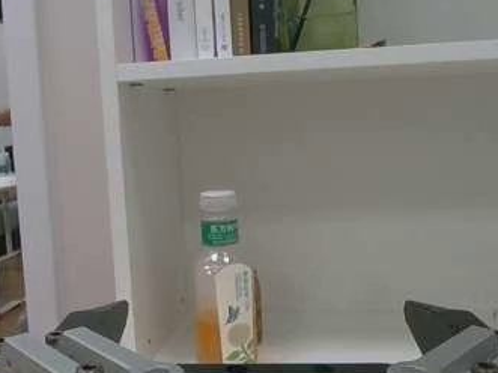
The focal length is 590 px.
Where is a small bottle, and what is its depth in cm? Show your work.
Position in the image: (226, 285)
Opposite edges: (196, 276), (255, 276)
Apparent size = 255 - 196 = 59 px
True size ≈ 6.4 cm
Distance = focal length × true size / apparent size = 590 × 6.4 / 59 = 64.0 cm
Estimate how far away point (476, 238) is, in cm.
81.7
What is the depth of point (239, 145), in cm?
85.4
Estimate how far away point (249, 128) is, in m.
0.849
